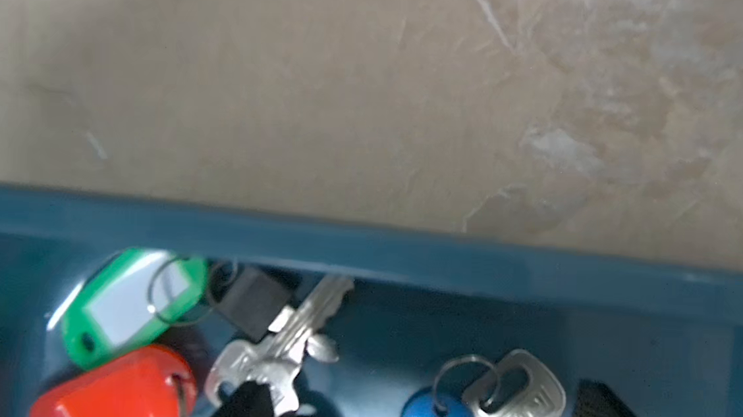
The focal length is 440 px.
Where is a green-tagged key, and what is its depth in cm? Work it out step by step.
Pixel: (110, 321)
Edge pixels: (104, 267), (159, 335)
Apparent size = √((159 - 104)² + (335 - 267)²) = 87 px
Physical size ≈ 2.3 cm
Distance from the camera = focal length × physical size / apparent size = 440 × 2.3 / 87 = 11.6 cm
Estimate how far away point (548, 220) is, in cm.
11.9
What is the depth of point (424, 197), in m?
0.121
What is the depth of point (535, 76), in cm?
11.9
